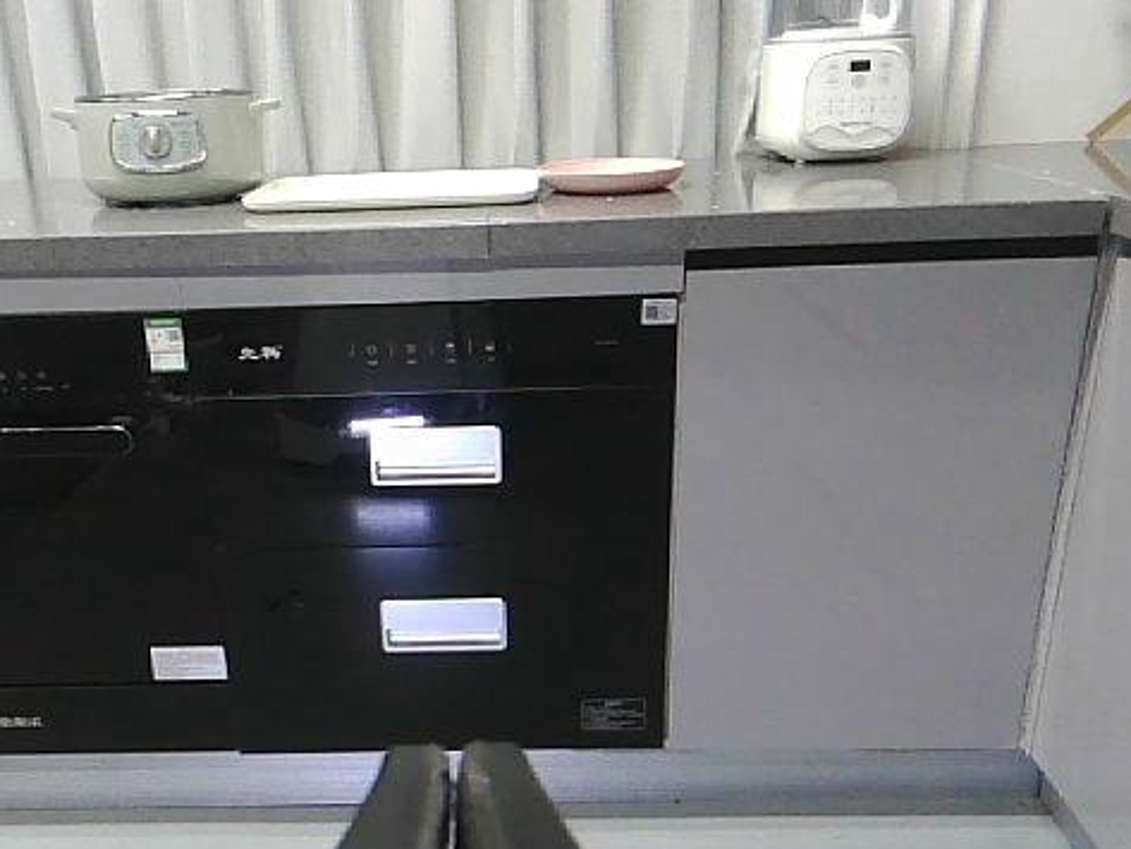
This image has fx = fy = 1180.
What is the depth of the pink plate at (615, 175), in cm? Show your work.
Physical size ≈ 17.4 cm
Edges: (541, 175), (677, 175)
Apparent size = 677 − 541 = 136 px
Depth = focal length × physical size / apparent size = 1180 × 17.4 / 136 = 151.0 cm
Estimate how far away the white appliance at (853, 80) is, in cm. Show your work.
Physical size ≈ 21.5 cm
Edges: (759, 80), (912, 80)
Apparent size = 912 − 759 = 153 px
Depth = focal length × physical size / apparent size = 1180 × 21.5 / 153 = 165.8 cm
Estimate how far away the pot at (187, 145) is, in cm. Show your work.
Physical size ≈ 23.4 cm
Edges: (80, 145), (261, 145)
Apparent size = 261 − 80 = 181 px
Depth = focal length × physical size / apparent size = 1180 × 23.4 / 181 = 152.6 cm
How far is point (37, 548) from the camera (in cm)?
152.8
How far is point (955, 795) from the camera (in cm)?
164.2
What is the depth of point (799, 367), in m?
1.402
